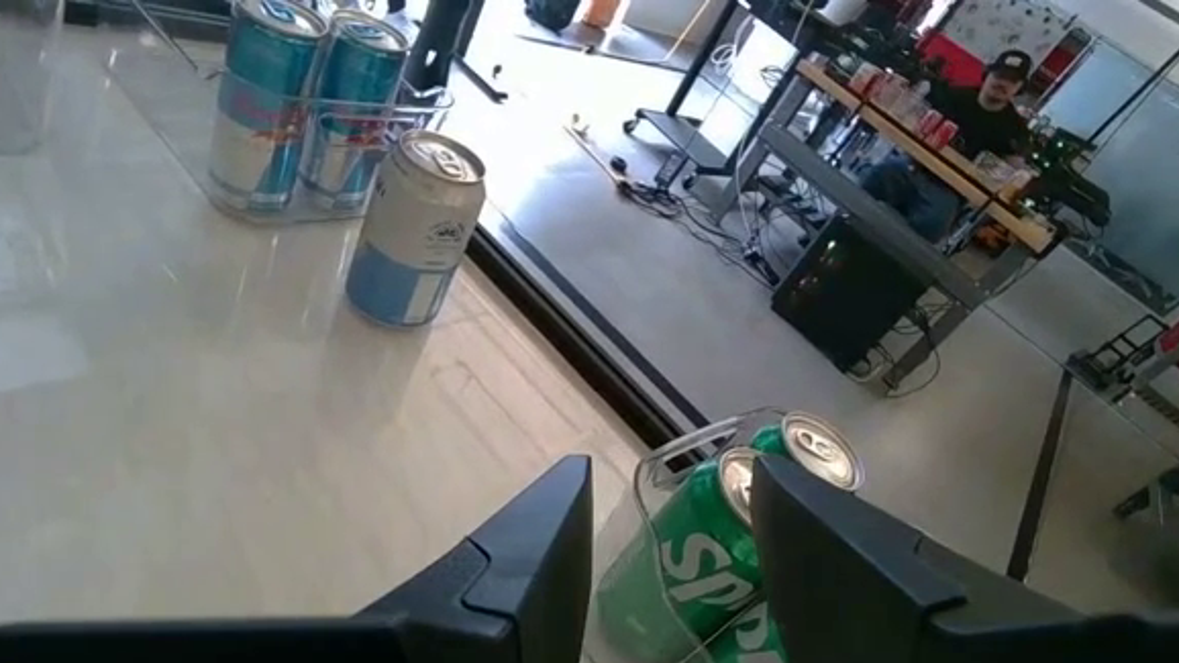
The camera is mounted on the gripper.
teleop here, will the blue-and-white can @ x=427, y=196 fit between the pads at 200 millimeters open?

yes

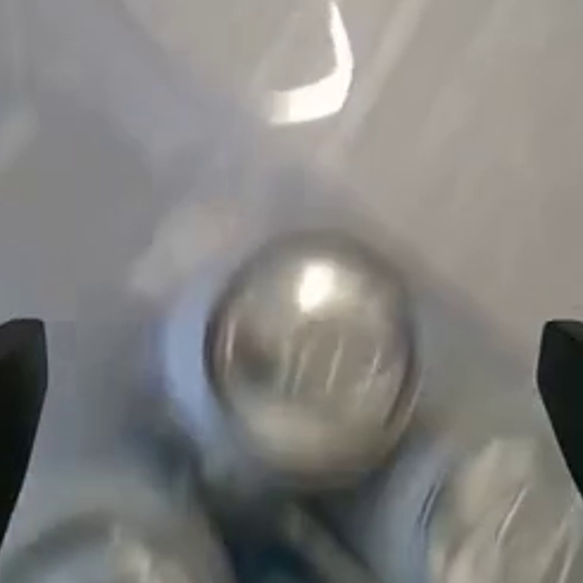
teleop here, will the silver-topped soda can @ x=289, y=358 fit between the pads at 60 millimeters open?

no

